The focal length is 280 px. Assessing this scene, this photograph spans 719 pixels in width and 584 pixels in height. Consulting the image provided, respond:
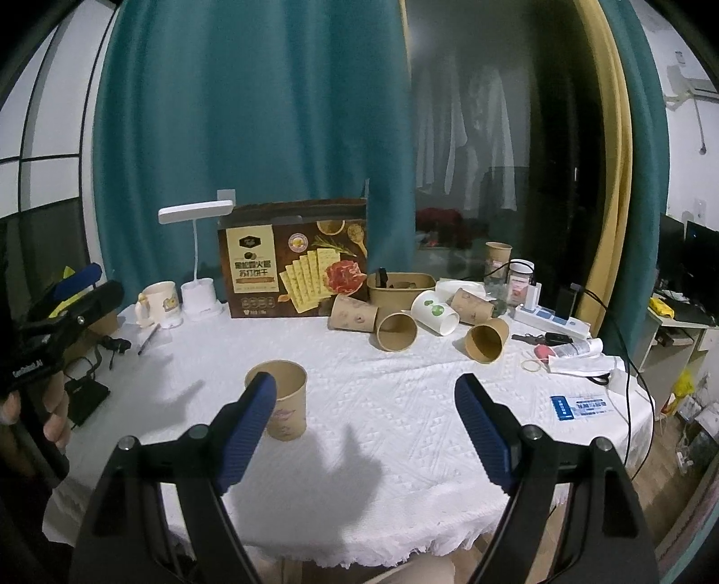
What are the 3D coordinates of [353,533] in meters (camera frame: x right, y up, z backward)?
(-0.010, -0.224, -0.195)

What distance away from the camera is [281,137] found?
555 mm

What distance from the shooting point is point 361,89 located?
49.8 centimetres

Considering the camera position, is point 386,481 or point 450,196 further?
point 450,196

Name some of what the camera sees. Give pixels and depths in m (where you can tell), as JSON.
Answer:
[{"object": "paper bowl", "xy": [405, 281]}, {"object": "cracker box", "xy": [294, 261], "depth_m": 0.572}, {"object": "white cup", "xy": [433, 312], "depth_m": 0.524}]

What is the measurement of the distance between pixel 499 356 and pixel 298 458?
348 mm

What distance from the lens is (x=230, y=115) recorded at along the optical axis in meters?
0.503

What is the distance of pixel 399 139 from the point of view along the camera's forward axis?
0.542 m

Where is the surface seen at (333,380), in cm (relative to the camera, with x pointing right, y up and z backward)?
(-4.8, -12.6, -42.0)

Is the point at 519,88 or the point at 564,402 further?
the point at 519,88

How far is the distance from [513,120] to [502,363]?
131.5 cm

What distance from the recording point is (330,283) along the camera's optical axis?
598 mm

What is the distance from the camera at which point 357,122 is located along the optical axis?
1.798 ft

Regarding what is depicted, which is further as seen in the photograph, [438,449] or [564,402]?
[564,402]

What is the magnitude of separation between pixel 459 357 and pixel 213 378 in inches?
17.02

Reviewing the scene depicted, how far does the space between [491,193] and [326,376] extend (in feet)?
4.350

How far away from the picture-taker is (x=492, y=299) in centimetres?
62.5

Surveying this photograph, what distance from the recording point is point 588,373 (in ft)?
1.164
